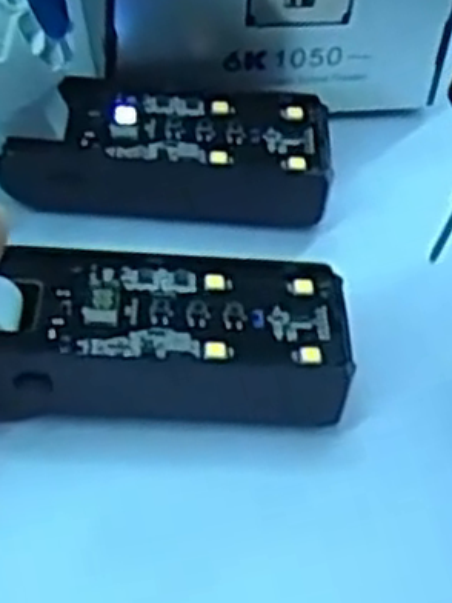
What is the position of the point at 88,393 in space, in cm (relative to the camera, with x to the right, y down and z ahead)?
(-3.7, 2.4, 28.4)

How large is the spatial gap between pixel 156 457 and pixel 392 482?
0.064m

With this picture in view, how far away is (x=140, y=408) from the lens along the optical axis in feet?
0.948

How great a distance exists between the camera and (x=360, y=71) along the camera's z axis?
38.2cm

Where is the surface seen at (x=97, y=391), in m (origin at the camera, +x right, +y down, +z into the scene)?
(-0.034, 0.024, 0.284)

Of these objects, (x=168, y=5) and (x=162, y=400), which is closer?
(x=162, y=400)

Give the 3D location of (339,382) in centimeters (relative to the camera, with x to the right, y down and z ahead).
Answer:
(3.0, 2.1, 28.2)

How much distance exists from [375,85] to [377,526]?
0.583 ft

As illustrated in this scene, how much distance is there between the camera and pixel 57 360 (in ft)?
0.915

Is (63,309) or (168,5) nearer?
(63,309)

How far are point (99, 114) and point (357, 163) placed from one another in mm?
97

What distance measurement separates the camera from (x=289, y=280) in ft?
1.002

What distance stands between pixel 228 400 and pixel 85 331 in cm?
4.3

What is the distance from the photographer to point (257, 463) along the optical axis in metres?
0.291

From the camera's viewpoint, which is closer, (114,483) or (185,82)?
(114,483)

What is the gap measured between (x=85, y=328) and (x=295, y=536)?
0.255 ft

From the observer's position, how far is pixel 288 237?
353 mm

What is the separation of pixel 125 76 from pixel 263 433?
0.142 m

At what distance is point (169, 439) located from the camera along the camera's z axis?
293 millimetres

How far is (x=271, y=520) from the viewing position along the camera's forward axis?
280 mm

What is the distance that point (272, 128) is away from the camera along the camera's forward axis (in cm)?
35.0
